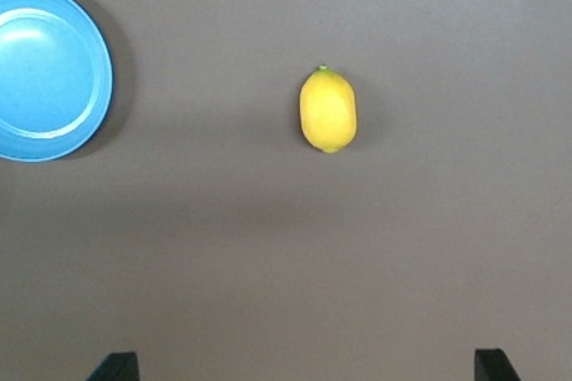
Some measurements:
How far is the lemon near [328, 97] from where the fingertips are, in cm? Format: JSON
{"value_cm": 43.7}
